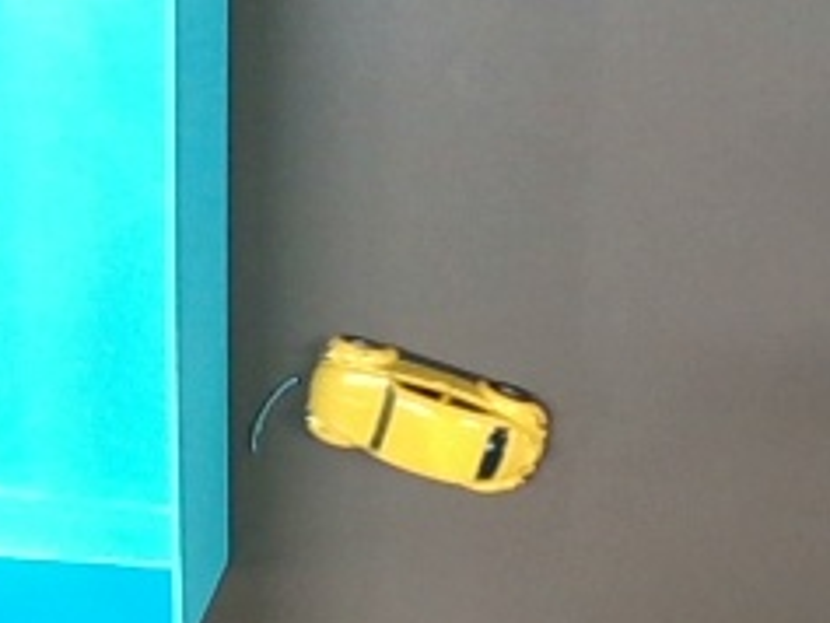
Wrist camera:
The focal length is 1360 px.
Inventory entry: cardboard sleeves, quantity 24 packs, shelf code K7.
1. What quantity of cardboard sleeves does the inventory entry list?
24 packs
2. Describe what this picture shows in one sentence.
A yellow toy car sits on a plain surface, with a thin curved piece beside it and a bright blue object along the left edge.
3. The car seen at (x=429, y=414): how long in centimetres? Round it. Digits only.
11
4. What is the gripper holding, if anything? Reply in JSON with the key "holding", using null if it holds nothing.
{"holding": null}
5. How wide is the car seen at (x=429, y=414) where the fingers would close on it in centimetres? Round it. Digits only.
5
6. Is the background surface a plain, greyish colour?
Yes, it's plain and greyish.
